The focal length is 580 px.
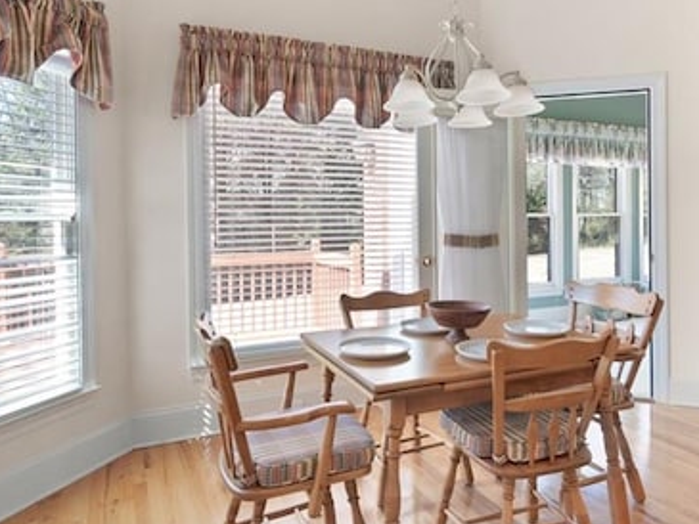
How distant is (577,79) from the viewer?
3733 mm

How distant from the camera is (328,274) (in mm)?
3715

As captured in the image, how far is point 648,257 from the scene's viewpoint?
149 inches

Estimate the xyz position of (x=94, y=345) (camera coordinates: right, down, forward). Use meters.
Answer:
(-1.28, 0.41, 3.05)

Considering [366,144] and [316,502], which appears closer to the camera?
[316,502]

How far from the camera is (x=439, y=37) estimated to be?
384 cm

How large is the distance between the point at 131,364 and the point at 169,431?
0.44m

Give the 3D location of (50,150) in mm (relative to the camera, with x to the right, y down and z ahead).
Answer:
(-1415, -541, 2808)

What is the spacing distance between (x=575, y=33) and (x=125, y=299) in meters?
3.25

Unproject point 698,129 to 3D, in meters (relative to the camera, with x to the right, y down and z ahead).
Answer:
(2.18, -0.83, 3.48)

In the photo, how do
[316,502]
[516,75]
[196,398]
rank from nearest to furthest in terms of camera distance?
[316,502]
[516,75]
[196,398]

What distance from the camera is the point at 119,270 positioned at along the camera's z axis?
3.18 m

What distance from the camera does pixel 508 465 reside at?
1925mm

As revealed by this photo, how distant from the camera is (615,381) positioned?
2516 millimetres

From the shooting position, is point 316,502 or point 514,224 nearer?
point 316,502

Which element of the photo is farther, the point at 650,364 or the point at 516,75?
the point at 650,364

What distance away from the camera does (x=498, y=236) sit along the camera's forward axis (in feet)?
13.0

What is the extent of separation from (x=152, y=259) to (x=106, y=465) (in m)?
1.07

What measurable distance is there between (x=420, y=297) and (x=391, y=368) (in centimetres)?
104

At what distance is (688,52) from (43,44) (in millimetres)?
3598

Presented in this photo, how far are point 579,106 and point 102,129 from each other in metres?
4.73

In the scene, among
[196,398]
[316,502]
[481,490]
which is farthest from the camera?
[196,398]

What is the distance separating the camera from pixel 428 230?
3933 millimetres
